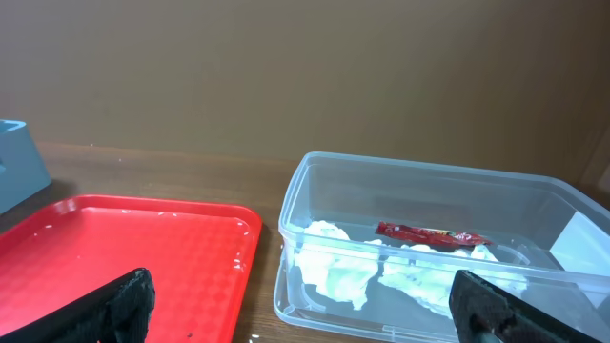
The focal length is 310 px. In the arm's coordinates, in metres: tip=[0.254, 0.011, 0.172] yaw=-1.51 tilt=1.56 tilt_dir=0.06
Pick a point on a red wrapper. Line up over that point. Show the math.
Red wrapper: pixel (416, 234)
Spot straight below the gripper: below the picture
Error right in the picture ≈ 0.150 m
Error up in the picture ≈ 0.246 m
Picture right, in the arm's axes = (cos(yaw), sin(yaw)) = (cos(-1.51), sin(-1.51)) = (0.061, -0.998)
Picture up, in the arm's axes = (-sin(yaw), cos(yaw)) = (0.998, 0.061)
Move = error right · picture right + error up · picture up = 0.150 · (0.061, -0.998) + 0.246 · (0.998, 0.061) = (0.255, -0.135) m
Goal = tip + move = (0.254, 0.011) + (0.255, -0.135) = (0.509, -0.124) m
Distance to move = √(0.255² + (-0.135)²) = 0.289 m
Lined up to begin with (within 0.02 m)? 0.289 ≥ 0.02, so no
